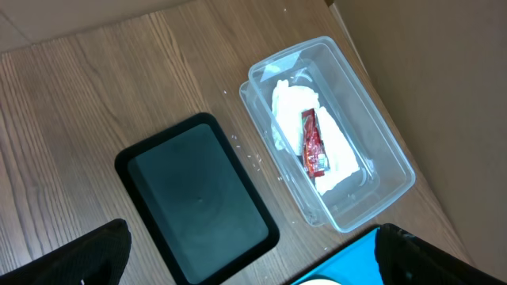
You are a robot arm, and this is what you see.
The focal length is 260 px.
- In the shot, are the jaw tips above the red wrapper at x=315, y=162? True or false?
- false
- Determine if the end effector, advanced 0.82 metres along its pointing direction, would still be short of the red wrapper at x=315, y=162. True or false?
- false
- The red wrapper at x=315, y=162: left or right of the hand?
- right
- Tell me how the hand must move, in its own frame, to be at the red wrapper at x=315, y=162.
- 0.118 metres to the right / 0.180 metres down / 0.360 metres forward
